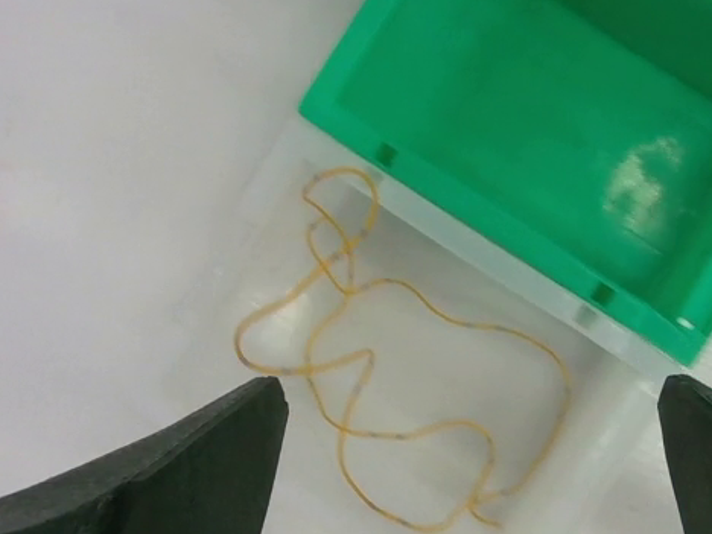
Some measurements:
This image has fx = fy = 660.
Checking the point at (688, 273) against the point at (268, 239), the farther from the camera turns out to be the point at (268, 239).
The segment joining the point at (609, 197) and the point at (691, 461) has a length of 19.5 cm.
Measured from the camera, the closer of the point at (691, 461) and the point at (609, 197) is the point at (691, 461).
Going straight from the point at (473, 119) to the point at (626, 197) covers 7.8 cm.
